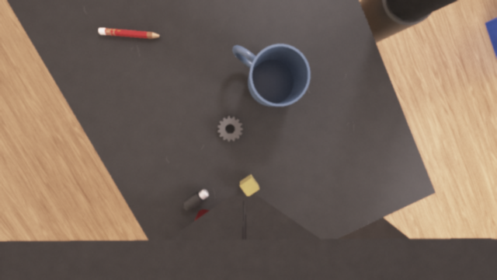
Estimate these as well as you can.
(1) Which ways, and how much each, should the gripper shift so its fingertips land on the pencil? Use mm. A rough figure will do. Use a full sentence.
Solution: Along the gripper's own axes, the pencil is offset from the fingertips by 183 mm left, 153 mm up and 303 mm forward.
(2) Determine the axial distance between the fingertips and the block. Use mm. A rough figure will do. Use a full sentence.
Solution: The forward offset of the block from the gripper's fingertips along the approach axis is 283 mm.
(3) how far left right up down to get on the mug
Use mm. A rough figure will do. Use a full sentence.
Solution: For a straight-on approach to the mug, shift the end effector 53 mm right and 92 mm up.
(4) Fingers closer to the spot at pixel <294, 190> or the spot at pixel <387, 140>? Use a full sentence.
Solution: Of the two candidates, the spot at pixel <387, 140> and the spot at pixel <294, 190>, the one nearest the TCP is the spot at pixel <294, 190>.
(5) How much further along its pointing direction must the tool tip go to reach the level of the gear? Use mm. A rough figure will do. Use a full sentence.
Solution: Measured along the approach axis, the fingertips are short of the gear by 299 mm.
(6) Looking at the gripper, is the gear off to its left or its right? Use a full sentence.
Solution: Relative to my fingers, the gear is on my left.
